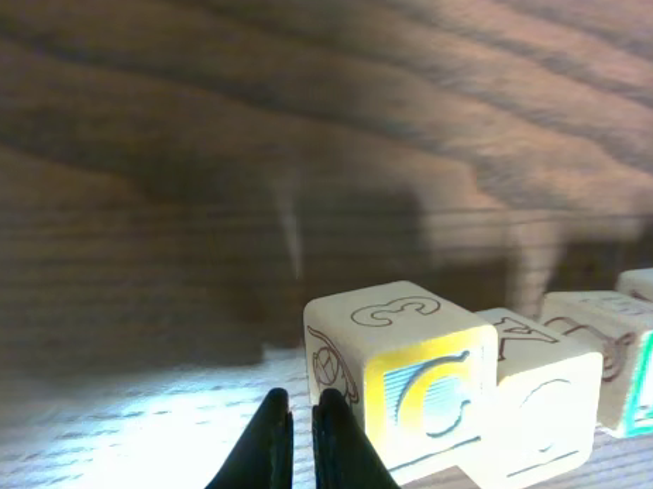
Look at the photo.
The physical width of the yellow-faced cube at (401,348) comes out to 3.9 centimetres.
